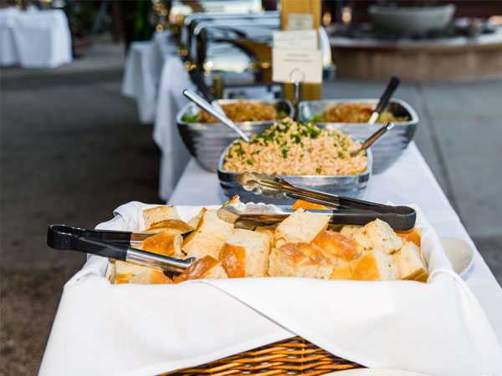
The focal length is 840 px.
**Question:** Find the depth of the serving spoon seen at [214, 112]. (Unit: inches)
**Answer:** 58.5 inches

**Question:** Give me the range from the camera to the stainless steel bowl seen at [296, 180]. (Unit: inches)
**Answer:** 51.6 inches

